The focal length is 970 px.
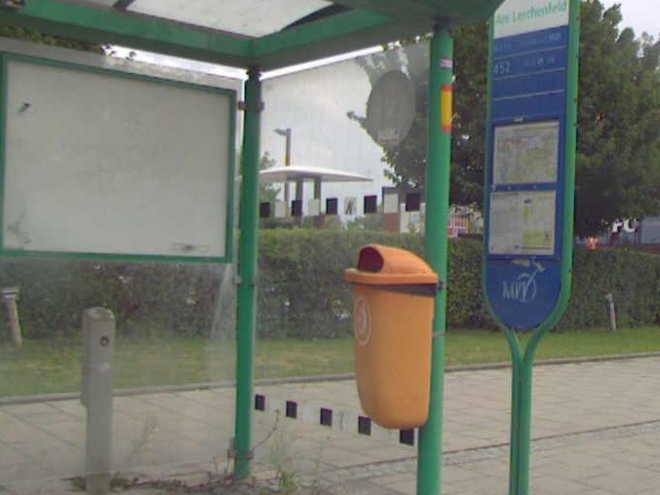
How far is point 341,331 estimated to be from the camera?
45.2ft

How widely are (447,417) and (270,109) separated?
3.07m

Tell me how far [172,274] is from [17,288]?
92.5 inches

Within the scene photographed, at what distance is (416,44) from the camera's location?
427cm

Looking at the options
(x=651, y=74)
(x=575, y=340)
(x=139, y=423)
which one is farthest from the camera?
(x=651, y=74)

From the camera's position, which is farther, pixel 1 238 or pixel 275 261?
pixel 275 261

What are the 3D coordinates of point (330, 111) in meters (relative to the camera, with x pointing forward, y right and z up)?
(5.22, 0.01, 0.70)

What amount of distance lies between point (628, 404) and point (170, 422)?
393 centimetres

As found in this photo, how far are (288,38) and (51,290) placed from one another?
7.03m

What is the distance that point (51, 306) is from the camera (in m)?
11.2

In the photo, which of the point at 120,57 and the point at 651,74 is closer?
the point at 120,57

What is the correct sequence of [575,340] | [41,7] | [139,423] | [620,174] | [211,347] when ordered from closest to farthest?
[41,7], [139,423], [211,347], [575,340], [620,174]

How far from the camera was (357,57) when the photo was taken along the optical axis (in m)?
4.64

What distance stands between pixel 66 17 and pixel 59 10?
0.04 meters

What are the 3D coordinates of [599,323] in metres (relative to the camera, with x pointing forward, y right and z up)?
(16.73, 4.74, -1.27)

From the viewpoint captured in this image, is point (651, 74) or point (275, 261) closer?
point (275, 261)

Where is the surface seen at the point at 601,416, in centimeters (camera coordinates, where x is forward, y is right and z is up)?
(747, 214, -128)

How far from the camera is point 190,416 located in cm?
691

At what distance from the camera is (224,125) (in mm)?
5277

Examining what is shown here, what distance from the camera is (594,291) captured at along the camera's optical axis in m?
16.5

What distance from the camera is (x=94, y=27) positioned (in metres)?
4.74

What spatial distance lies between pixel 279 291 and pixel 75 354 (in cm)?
414

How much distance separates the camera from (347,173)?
20.6m
